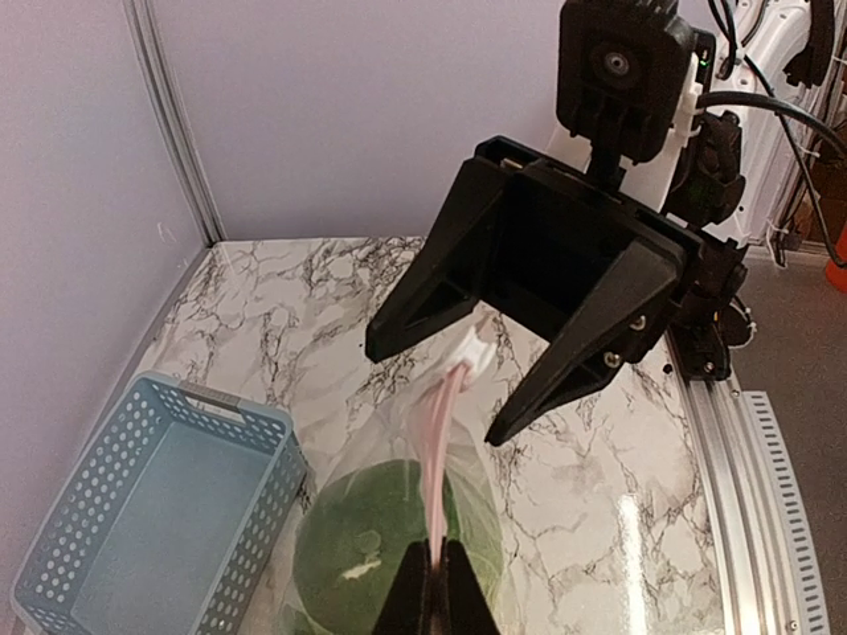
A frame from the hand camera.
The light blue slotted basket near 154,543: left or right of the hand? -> left
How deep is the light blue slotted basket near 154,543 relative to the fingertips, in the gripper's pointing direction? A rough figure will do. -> 7in
